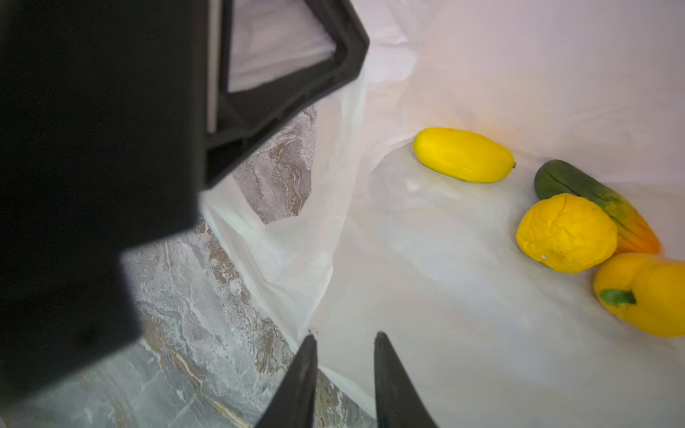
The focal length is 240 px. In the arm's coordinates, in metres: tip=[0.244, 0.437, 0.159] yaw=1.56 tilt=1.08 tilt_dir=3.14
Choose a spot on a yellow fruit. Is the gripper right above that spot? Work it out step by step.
Yellow fruit: at (567, 235)
Where the gripper would land: (344, 370)
Gap right in the picture ≈ 0.204 m
Gap up in the picture ≈ 0.092 m
Picture right, in the arm's axes = (cos(yaw), sin(yaw)) = (cos(1.56), sin(1.56)) = (0.011, 1.000)
Picture up, in the arm's axes = (-sin(yaw), cos(yaw)) = (-1.000, 0.011)
Move = gap right × picture right + gap up × picture up = 0.204 × (0.011, 1.000) + 0.092 × (-1.000, 0.011) = (-0.090, 0.205) m
New position = tip + move = (0.244, 0.437) + (-0.090, 0.205) = (0.154, 0.642) m
Distance to move = √((-0.090)² + 0.205²) = 0.224 m
Lined up (within 0.02 m)? 0.224 ≥ 0.02, so no
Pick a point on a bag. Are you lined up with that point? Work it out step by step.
Bag: at (398, 256)
Where the gripper would land: (344, 370)
Gap right in the picture ≈ 0.060 m
Gap up in the picture ≈ 0.100 m
Picture right, in the arm's axes = (cos(yaw), sin(yaw)) = (cos(1.56), sin(1.56)) = (0.011, 1.000)
Picture up, in the arm's axes = (-sin(yaw), cos(yaw)) = (-1.000, 0.011)
Move = gap right × picture right + gap up × picture up = 0.060 × (0.011, 1.000) + 0.100 × (-1.000, 0.011) = (-0.099, 0.061) m
New position = tip + move = (0.244, 0.437) + (-0.099, 0.061) = (0.145, 0.498) m
Distance to move = √((-0.099)² + 0.061²) = 0.116 m
Lined up (within 0.02 m)? 0.116 ≥ 0.02, so no
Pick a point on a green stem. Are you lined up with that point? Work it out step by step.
Green stem: at (614, 297)
Where the gripper would land: (344, 370)
Gap right in the picture ≈ 0.247 m
Gap up in the picture ≈ 0.049 m
Picture right, in the arm's axes = (cos(yaw), sin(yaw)) = (cos(1.56), sin(1.56)) = (0.011, 1.000)
Picture up, in the arm's axes = (-sin(yaw), cos(yaw)) = (-1.000, 0.011)
Move = gap right × picture right + gap up × picture up = 0.247 × (0.011, 1.000) + 0.049 × (-1.000, 0.011) = (-0.046, 0.248) m
New position = tip + move = (0.244, 0.437) + (-0.046, 0.248) = (0.198, 0.685) m
Distance to move = √((-0.046)² + 0.248²) = 0.252 m
Lined up (within 0.02 m)? 0.252 ≥ 0.02, so no
